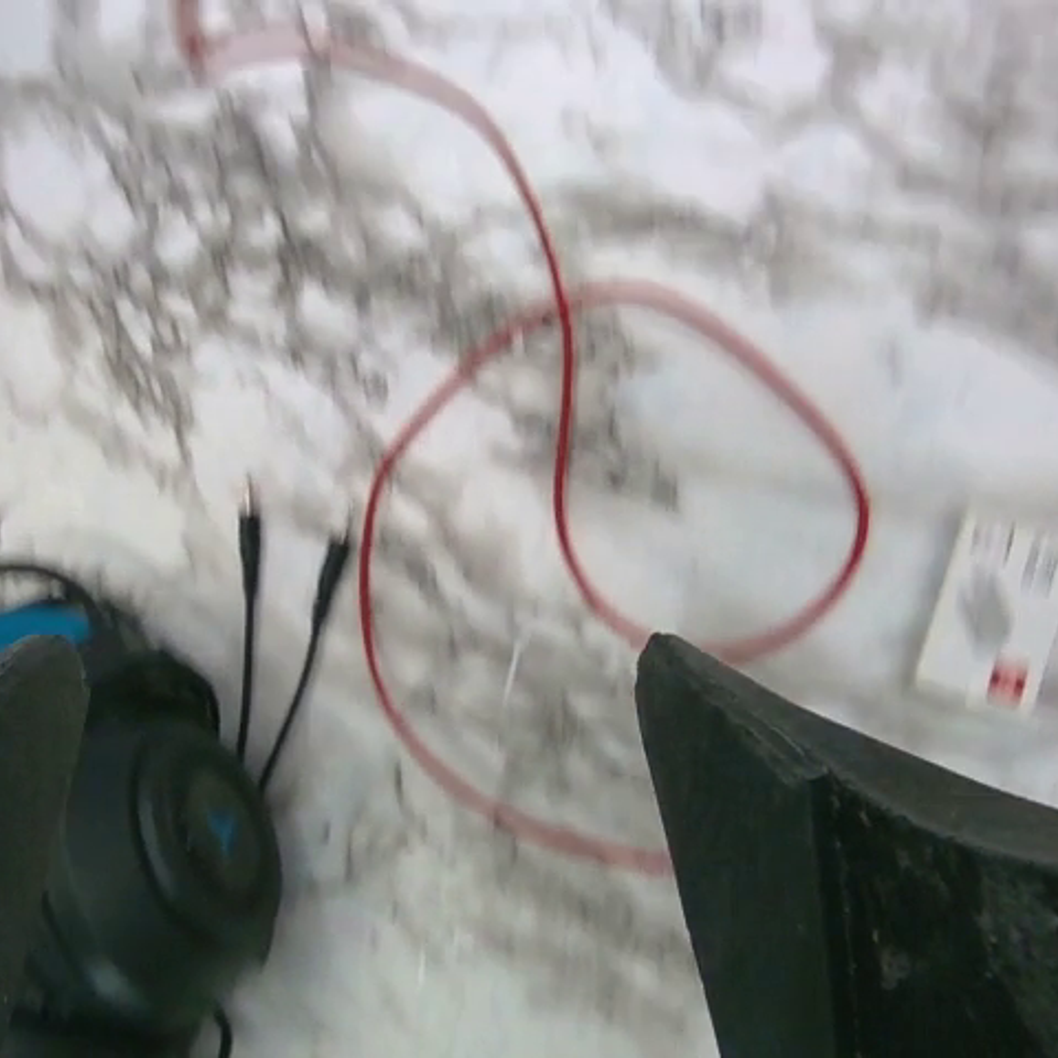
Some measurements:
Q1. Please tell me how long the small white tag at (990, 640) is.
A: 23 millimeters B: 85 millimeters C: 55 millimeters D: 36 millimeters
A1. C

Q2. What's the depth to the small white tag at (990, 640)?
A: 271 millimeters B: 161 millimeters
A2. A

